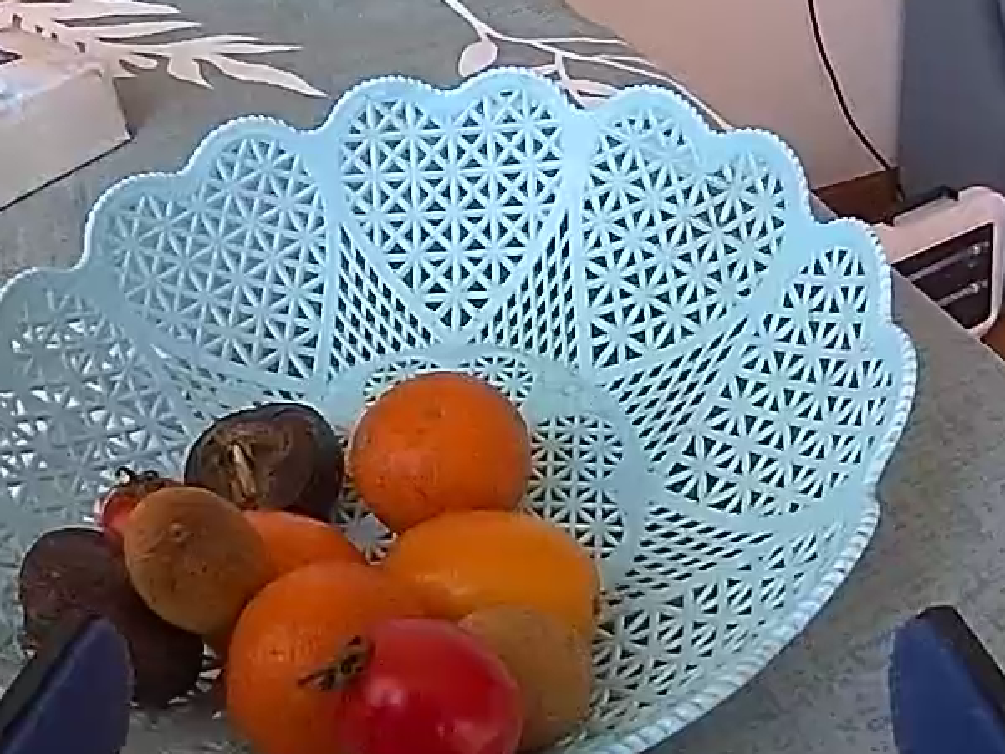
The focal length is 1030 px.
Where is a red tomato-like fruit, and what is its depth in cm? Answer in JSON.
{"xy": [432, 708], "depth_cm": 14.1}
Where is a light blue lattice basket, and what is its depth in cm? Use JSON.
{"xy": [701, 353], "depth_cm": 25.8}
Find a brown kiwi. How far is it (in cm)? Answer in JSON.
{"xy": [191, 549], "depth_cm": 17.6}
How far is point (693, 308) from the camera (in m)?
0.26
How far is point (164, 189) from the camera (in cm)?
28.0
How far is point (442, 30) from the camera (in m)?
0.49
